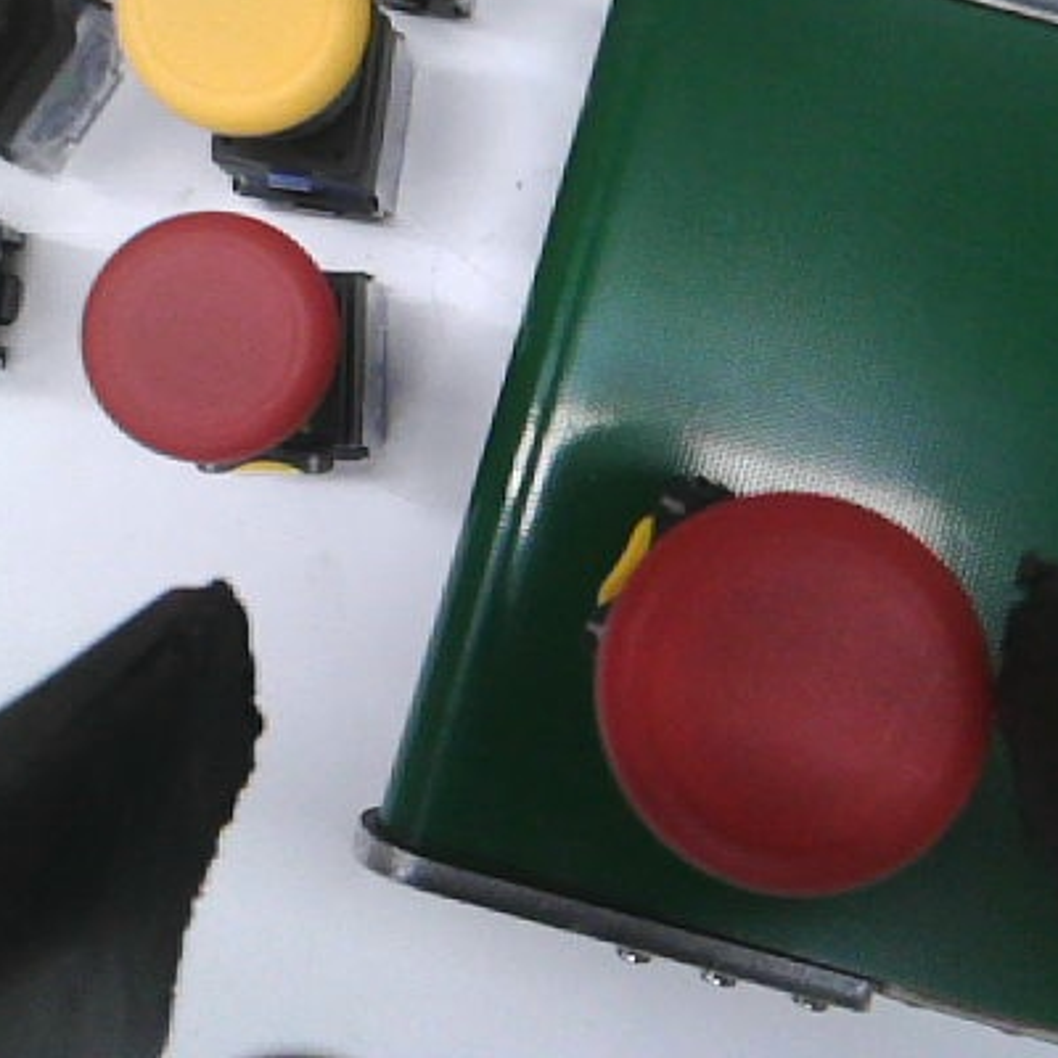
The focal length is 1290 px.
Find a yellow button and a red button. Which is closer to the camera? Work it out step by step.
Yellow button: at (242, 6), depth ≈ 19.7 cm
Red button: at (794, 675), depth ≈ 11.7 cm
Compare the depths: 11.7 < 19.7
Answer: red button
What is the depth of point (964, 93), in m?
0.205
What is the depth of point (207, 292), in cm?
19.4
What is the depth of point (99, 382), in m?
0.195
